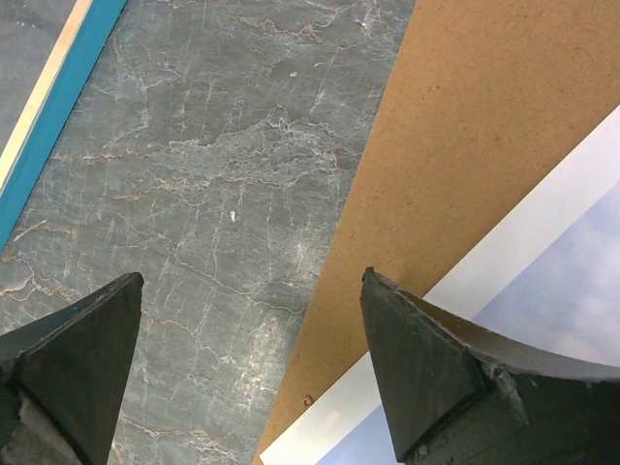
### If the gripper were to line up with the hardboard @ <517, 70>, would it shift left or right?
That's right.

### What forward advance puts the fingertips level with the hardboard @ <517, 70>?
6.3cm.

